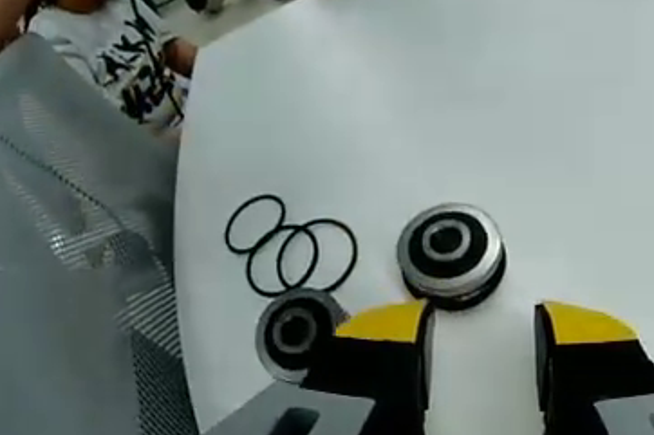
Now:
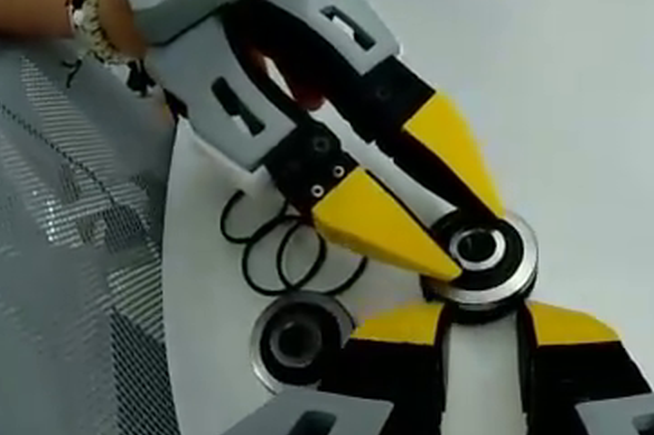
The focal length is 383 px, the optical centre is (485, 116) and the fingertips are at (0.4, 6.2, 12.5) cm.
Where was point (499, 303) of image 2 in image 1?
[470, 289]
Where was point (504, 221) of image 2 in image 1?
[474, 214]
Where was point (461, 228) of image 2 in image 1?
[435, 223]
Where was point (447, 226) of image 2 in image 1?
[423, 222]
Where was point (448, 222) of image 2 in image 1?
[424, 219]
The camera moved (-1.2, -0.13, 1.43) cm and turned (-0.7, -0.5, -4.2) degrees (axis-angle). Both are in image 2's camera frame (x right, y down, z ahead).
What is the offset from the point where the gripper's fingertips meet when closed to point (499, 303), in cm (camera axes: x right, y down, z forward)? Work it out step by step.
Same point in image 1: (470, 289)
Lens distortion: too large to triangulate
Depth ≈ 11.3 cm
Right of the camera ≈ 0.5 cm
Down from the camera ≈ 6.0 cm
From the fingertips = (right, down, depth) − fingertips = (0.5, 6.0, 11.3) − (0.4, 6.2, 12.5) = (0.1, -0.2, -1.2) cm
Between the fingers? yes
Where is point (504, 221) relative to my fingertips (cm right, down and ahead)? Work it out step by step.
Same point in image 1: (474, 214)
Lens distortion: small
Without the rotation = (474, 214) rotated by (0.7, 0.5, 4.2) degrees = (470, 208)
Parallax in x = 470 − 504 = -34 px
Pixels from centre = 470 − 485 = -15 px
Depth = (focal length × move right − pixels from centre × move ahead) / parallax = (383 × (-1.2) − (-15) × 1.43) / (-34) = (-459.6 − (-21.45)) / (-34) = -438.15 / (-34) = 12.9 cm
Right of the camera = (x − centre x) × depth / focal length = (504 − 485) × 12.9 / 383 = 0.6 cm
Down from the camera = (y − centre y) × depth / focal length = (221 − 116) × 12.9 / 383 = 3.5 cm
From the fingertips = (right, down, depth) − fingertips = (0.6, 3.5, 12.9) − (0.4, 6.2, 12.5) = (0.2, -2.7, 0.4) cm
Between the fingers? no
